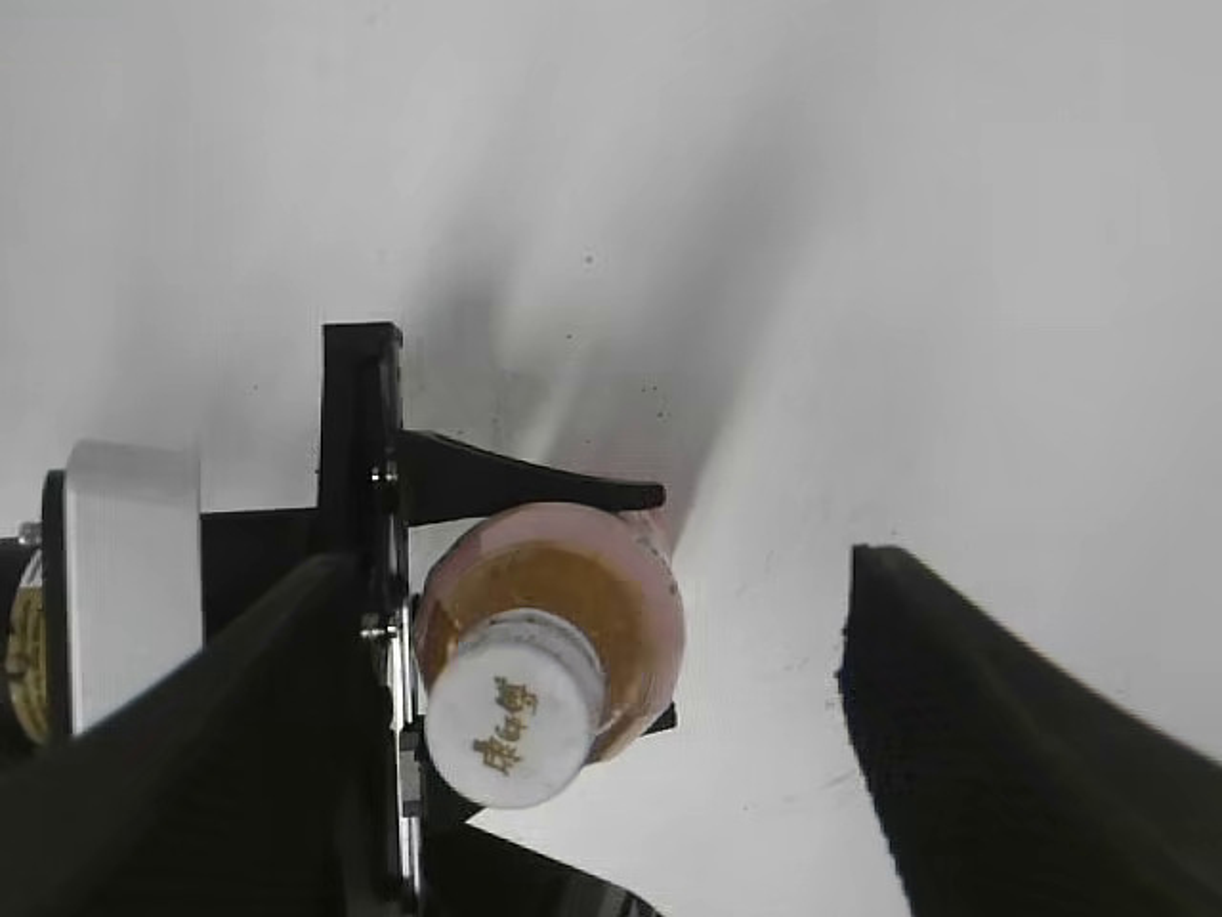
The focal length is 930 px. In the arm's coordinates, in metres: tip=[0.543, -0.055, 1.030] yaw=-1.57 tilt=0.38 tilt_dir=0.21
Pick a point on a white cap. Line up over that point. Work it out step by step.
White cap: pixel (516, 698)
Going straight down, the gripper lands at: (637, 493)
Error right in the image: about -0.017 m
Error up in the image: about -0.022 m
Image right, in the arm's axes = (cos(yaw), sin(yaw)) = (cos(-1.57), sin(-1.57)) = (0.001, -1.000)
Image up, in the arm's axes = (-sin(yaw), cos(yaw)) = (1.000, 0.001)
Move = error right * image right + error up * image up = -0.017 * (0.001, -1.000) + (-0.022) * (1.000, 0.001) = (-0.022, 0.017) m
New position = tip + move = (0.543, -0.055) + (-0.022, 0.017) = (0.521, -0.038) m
Length of the move = sqrt((-0.022)^2 + 0.017^2) = 0.028 m
Lined up before moving (within 0.02 m)? 0.028 >= 0.02, so no
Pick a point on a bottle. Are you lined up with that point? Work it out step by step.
Bottle: pixel (548, 621)
Going straight down, the gripper lands at: (637, 493)
Error right in the image: about -0.014 m
Error up in the image: about -0.014 m
Image right, in the arm's axes = (cos(yaw), sin(yaw)) = (cos(-1.57), sin(-1.57)) = (0.001, -1.000)
Image up, in the arm's axes = (-sin(yaw), cos(yaw)) = (1.000, 0.001)
Move = error right * image right + error up * image up = -0.014 * (0.001, -1.000) + (-0.014) * (1.000, 0.001) = (-0.014, 0.014) m
New position = tip + move = (0.543, -0.055) + (-0.014, 0.014) = (0.529, -0.041) m
Length of the move = sqrt((-0.014)^2 + 0.014^2) = 0.01980 m
Lined up (within 0.02 m)? 0.01980 < 0.02, so yes
